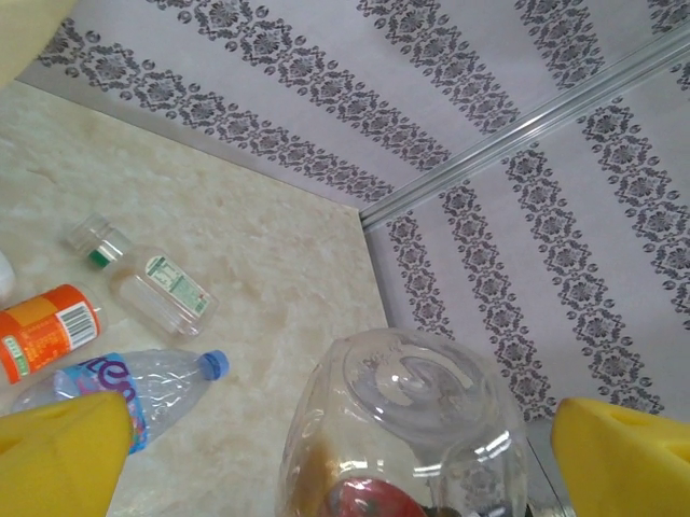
closest to cam between pixel (611, 41) and the small green-capped bottle near (140, 282)? Tell me briefly.
=> the small green-capped bottle near (140, 282)
What distance separates the small green-capped bottle near (140, 282) from pixel (102, 195)? Tell me briefly.
=> Best guess: 0.138 m.
Who is nearer to the camera, pixel (149, 364) or pixel (102, 195)? Tell me briefly.
=> Going with pixel (149, 364).
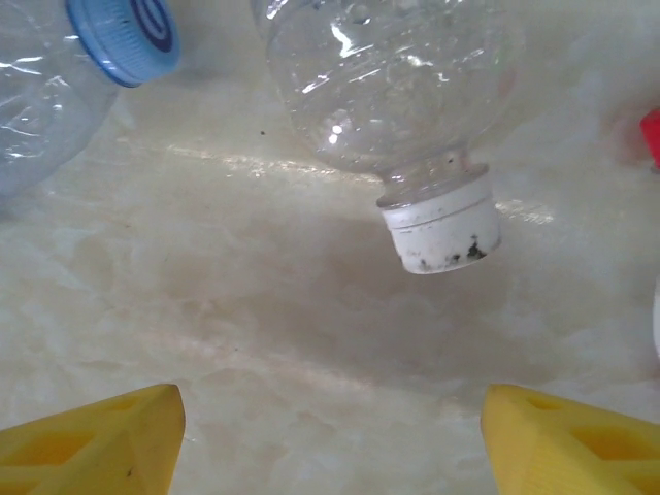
closest to cam between the white cap near (438, 231) and pixel (444, 306)? Tell me briefly.
=> the white cap near (438, 231)
What distance separates pixel (259, 54) from the white cap near (438, 231)? Tell me briefly.
=> Best guess: 0.093 m.
Who is nearer to the camera, pixel (375, 258) or the blue-capped bottle near (123, 36)? Tell me briefly.
=> Going with the blue-capped bottle near (123, 36).
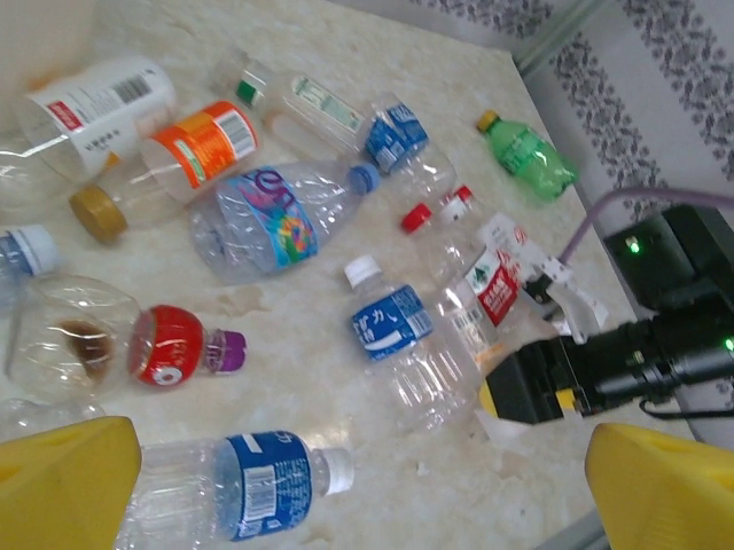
closest to cam between pixel (337, 139) and pixel (235, 479)? Tell me briefly.
=> pixel (235, 479)
What distance separates the blue-labelled bottle near (258, 487) from pixel (337, 139)? Tell me briefly.
=> Best guess: 0.317 m.
Who is nearer to the camera, the blue-labelled bottle near (258, 487) or pixel (648, 476)? Tell me briefly.
=> Going with pixel (648, 476).
